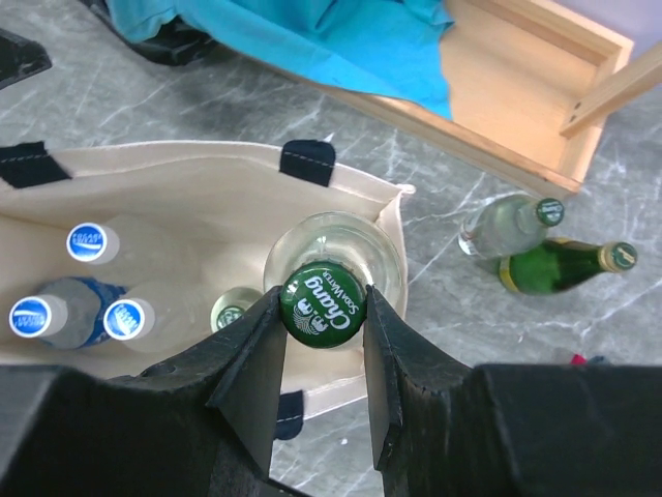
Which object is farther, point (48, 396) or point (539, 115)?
point (539, 115)

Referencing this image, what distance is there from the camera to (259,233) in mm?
489

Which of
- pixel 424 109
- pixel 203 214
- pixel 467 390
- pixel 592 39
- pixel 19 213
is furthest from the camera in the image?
pixel 592 39

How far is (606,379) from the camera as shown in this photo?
35mm

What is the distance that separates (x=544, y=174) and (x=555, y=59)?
7.94 inches

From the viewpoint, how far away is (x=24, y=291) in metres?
0.319

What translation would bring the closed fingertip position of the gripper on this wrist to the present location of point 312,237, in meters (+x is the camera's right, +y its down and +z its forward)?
(-0.005, -0.022, 0.015)

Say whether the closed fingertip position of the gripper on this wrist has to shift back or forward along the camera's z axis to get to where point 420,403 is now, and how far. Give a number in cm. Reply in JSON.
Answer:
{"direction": "back", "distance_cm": 11.7}

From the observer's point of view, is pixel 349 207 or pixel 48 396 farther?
pixel 349 207

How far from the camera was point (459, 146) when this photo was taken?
1.730 ft

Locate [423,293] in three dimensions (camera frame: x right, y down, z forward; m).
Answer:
(0.110, 0.062, 0.531)

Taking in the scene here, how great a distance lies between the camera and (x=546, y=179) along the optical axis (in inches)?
20.06

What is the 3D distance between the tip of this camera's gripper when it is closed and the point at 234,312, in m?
0.215

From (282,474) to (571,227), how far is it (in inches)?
23.30

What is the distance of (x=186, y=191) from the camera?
0.347 m

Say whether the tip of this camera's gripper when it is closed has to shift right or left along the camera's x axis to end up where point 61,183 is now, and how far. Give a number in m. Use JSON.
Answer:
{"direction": "left", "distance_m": 0.191}

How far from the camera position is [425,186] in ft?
1.800

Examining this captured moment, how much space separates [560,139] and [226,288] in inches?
19.64

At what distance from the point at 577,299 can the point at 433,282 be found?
20.1 cm

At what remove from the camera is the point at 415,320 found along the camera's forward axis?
20.69 inches

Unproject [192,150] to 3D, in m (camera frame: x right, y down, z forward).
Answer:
(-0.101, -0.066, 0.279)

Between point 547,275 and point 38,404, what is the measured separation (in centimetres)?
48.1

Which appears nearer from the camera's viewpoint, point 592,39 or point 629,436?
point 629,436

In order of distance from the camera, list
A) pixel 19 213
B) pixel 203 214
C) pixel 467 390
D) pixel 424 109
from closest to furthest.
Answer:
pixel 467 390 < pixel 19 213 < pixel 203 214 < pixel 424 109

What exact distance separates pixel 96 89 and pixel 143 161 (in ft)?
1.114

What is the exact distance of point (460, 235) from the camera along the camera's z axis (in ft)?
1.741

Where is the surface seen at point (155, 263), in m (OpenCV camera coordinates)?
(-0.170, 0.016, 0.377)
